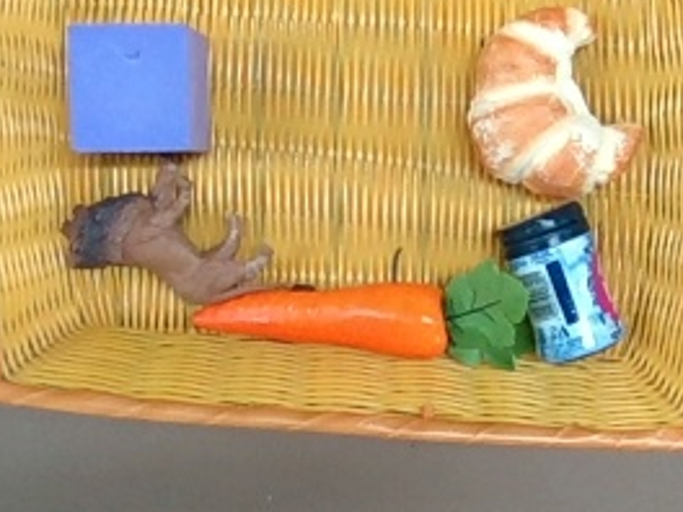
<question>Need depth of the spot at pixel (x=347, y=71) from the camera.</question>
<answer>I'd say 56.4 centimeters.</answer>
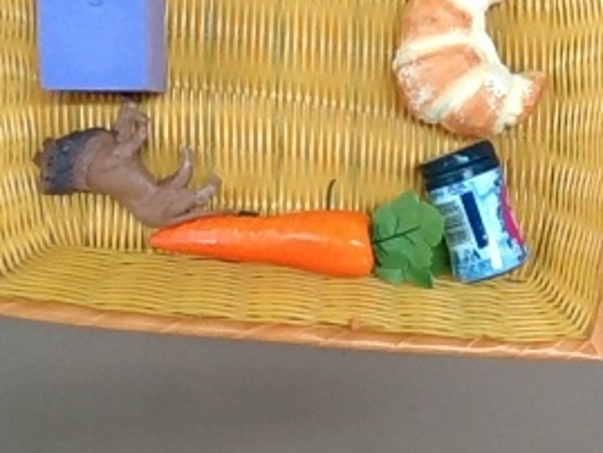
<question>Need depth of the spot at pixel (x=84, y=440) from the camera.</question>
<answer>I'd say 59.7 centimeters.</answer>
